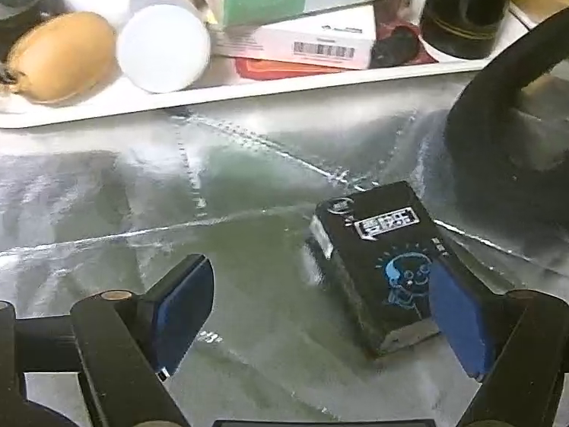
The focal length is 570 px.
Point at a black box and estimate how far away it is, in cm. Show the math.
Pixel: (379, 243)
Edge pixels: (339, 289), (440, 235)
Apparent span = sqrt((440 - 339)^2 + (289 - 235)^2) = 115 px
Actual span: about 5.2 cm
Distance from the camera = focal length * actual span / apparent span = 570 * 5.2 / 115 = 25.8 cm
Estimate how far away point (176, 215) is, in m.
0.274
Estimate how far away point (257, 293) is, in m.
0.248
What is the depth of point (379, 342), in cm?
21.9
